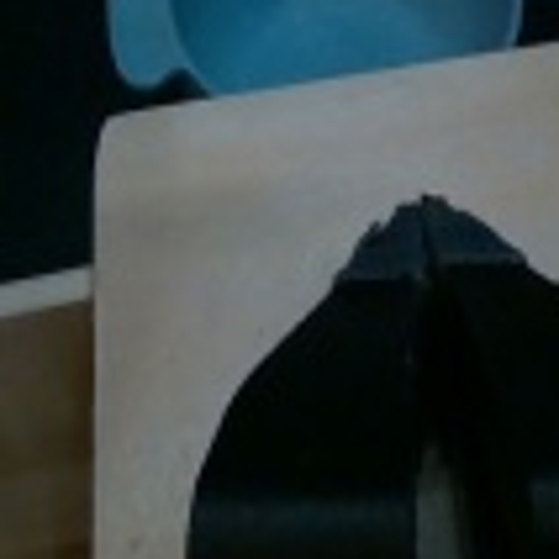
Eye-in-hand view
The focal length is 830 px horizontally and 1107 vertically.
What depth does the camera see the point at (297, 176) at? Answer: 6.2 inches
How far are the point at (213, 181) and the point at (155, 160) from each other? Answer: 0.5 inches
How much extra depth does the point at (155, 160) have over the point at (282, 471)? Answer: 3.2 inches
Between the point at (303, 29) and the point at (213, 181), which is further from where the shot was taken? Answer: the point at (303, 29)
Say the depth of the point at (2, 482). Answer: 8.4 inches
